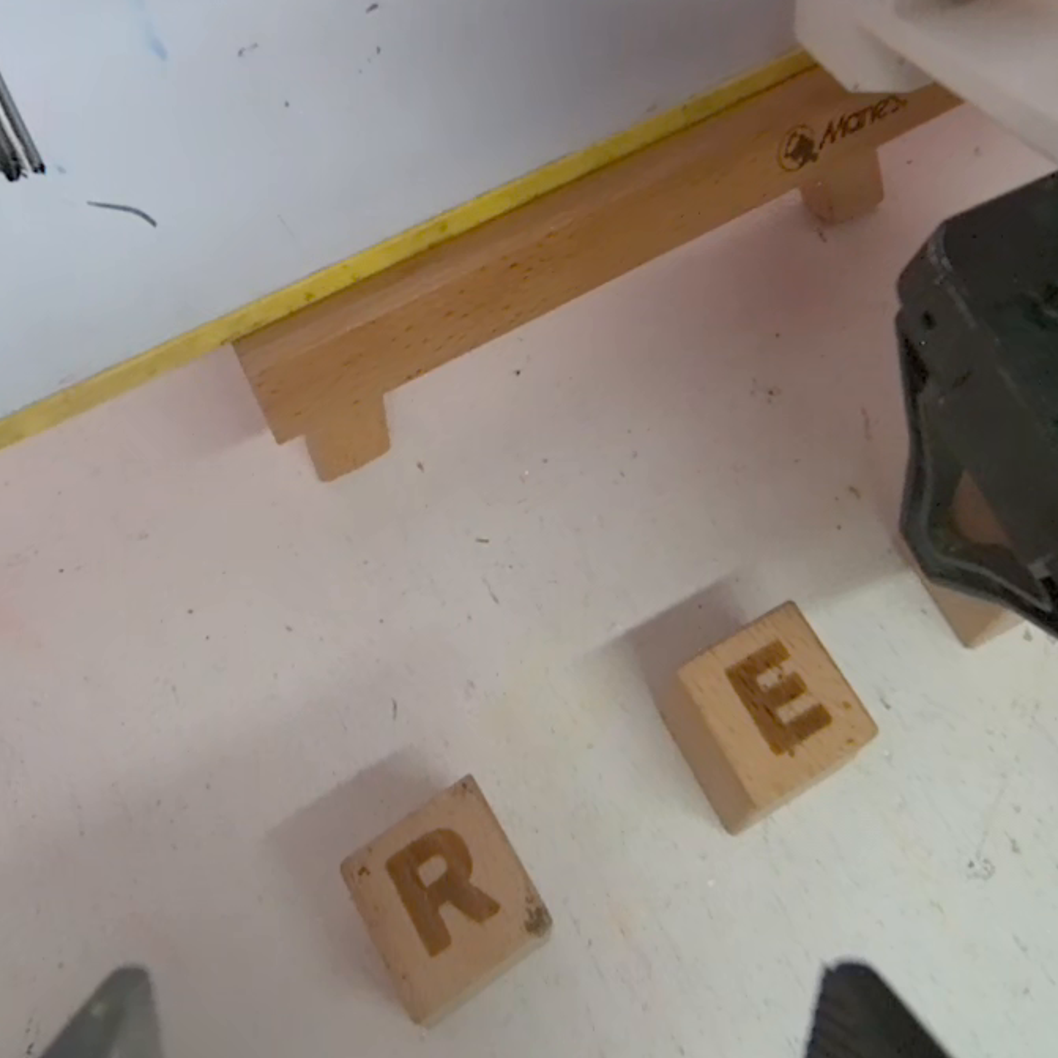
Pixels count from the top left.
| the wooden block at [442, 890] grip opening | 3 centimeters |
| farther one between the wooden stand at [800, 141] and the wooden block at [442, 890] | The wooden stand |
